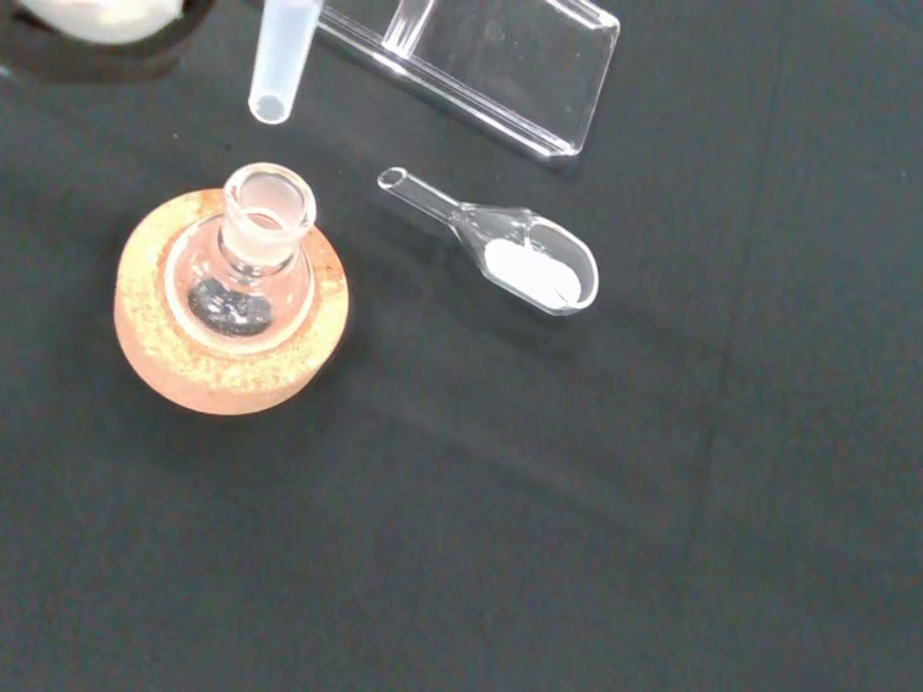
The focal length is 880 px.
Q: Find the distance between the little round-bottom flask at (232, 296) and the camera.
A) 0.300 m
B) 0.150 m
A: A)
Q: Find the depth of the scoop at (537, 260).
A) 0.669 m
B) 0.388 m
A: B)
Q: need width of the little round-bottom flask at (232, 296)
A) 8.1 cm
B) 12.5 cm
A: A)
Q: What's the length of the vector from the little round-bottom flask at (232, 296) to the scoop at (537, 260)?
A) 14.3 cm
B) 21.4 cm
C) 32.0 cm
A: A)
